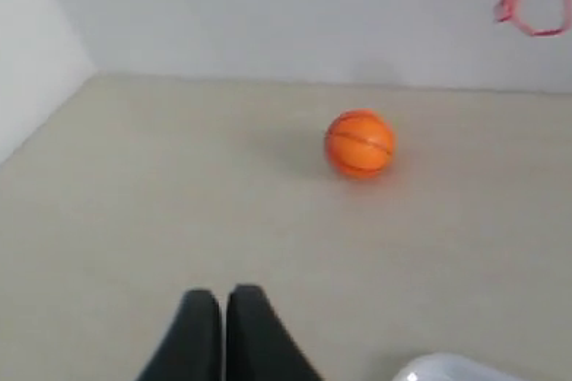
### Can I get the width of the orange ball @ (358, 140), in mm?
I'd say 61 mm.

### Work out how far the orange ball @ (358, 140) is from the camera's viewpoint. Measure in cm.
63.3 cm.

